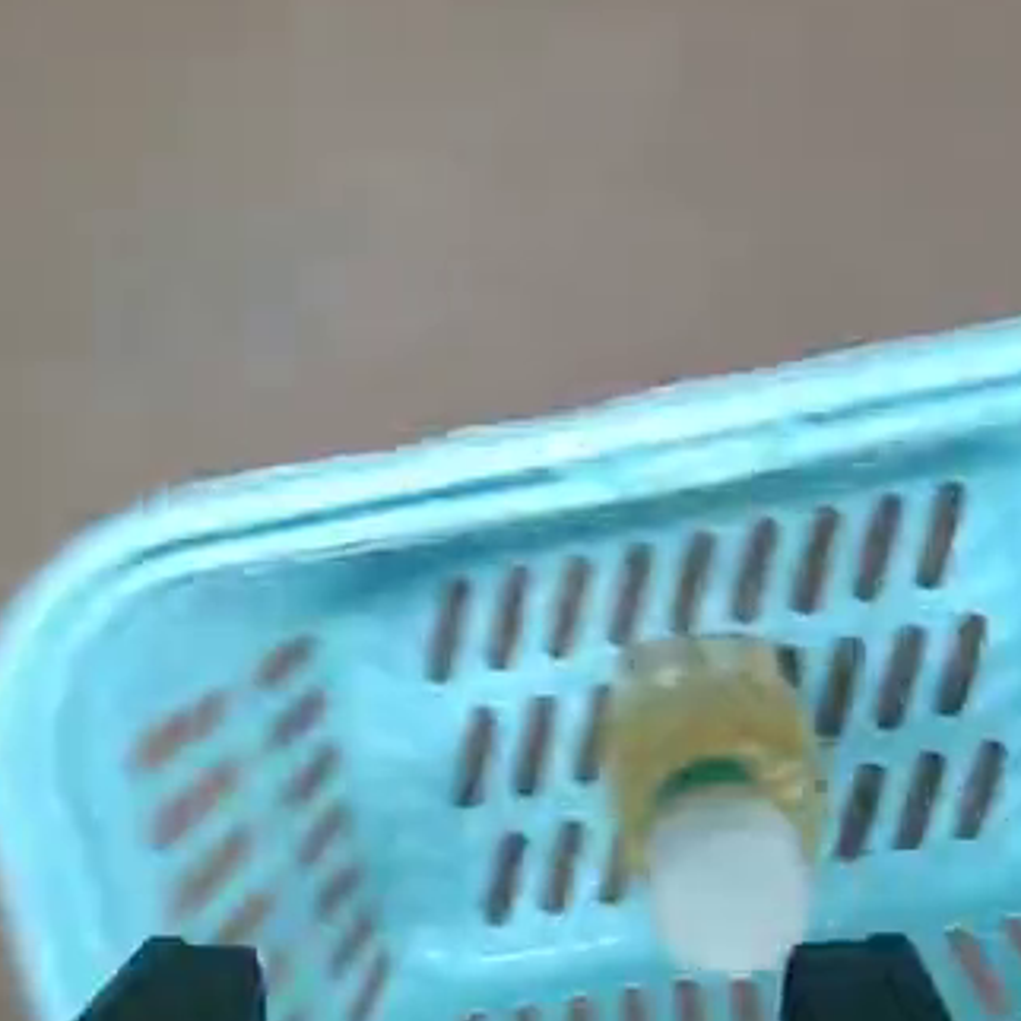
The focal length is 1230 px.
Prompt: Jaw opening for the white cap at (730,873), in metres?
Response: It's about 0.036 m across.

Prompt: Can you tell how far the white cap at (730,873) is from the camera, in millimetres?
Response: 280 mm, roughly.

